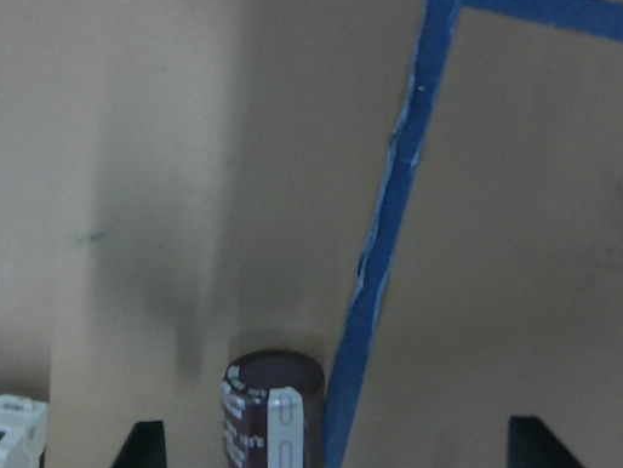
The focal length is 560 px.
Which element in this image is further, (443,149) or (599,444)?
(599,444)

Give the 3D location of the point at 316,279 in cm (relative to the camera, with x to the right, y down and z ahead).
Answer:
(0.2, 1.4, 17.6)

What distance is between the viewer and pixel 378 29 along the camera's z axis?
156mm

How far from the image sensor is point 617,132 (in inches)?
6.60

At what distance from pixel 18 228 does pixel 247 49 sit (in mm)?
88

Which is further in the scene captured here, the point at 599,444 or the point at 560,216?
the point at 599,444

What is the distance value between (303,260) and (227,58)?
0.06 meters

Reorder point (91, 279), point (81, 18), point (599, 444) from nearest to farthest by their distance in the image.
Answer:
point (81, 18) < point (91, 279) < point (599, 444)

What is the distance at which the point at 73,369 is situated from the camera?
18.0 centimetres

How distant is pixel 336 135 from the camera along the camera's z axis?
164 mm

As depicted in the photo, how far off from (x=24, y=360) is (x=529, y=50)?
0.18 meters

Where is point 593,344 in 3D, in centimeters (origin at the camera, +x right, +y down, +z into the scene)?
(9.2, 3.6, 18.7)

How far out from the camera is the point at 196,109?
0.524 ft

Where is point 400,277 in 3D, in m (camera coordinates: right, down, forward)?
(0.028, 0.013, 0.177)

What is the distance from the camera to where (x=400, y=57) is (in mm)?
159

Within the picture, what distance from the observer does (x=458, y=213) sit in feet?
0.56

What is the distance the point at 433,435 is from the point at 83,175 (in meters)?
0.14

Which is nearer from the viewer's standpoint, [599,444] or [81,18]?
[81,18]

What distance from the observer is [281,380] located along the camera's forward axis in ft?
0.55

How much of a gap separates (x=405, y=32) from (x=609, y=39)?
0.189 feet

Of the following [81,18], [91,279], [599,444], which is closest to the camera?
[81,18]

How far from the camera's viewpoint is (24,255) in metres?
0.17

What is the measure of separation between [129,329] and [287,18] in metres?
0.11
